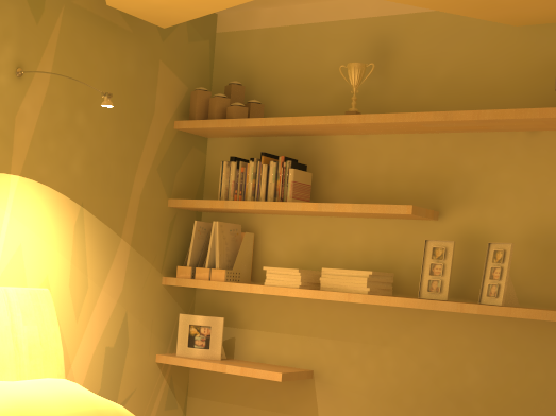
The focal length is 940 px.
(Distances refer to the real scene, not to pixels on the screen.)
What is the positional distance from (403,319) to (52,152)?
1771mm

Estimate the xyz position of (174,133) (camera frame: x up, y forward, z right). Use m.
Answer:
(0.38, 4.84, -0.53)

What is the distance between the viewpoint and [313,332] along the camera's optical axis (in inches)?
183

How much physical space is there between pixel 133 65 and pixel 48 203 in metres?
0.87

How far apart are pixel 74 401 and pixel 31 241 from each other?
37.9 inches

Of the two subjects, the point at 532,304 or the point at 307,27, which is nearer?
the point at 532,304

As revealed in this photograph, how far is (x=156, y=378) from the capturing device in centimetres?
476

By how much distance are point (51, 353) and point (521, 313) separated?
1929 mm

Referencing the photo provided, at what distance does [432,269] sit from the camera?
4.19 m

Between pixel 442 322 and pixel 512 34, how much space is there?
1301 millimetres

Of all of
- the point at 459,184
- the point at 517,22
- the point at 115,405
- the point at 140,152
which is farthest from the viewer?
the point at 140,152

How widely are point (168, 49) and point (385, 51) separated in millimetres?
1073

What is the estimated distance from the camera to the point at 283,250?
15.7ft

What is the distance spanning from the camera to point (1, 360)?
11.9 ft

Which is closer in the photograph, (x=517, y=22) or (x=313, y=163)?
(x=517, y=22)

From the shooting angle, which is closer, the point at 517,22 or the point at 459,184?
the point at 517,22

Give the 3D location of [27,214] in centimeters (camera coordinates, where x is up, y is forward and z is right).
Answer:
(-3, 397, -107)

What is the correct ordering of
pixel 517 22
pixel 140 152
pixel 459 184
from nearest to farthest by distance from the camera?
1. pixel 517 22
2. pixel 459 184
3. pixel 140 152

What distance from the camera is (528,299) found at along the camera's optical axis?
162 inches

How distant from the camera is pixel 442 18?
447 centimetres

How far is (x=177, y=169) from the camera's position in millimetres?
4866

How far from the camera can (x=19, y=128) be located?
12.9ft

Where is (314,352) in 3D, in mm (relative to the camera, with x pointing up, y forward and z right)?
(-714, 4626, 178)
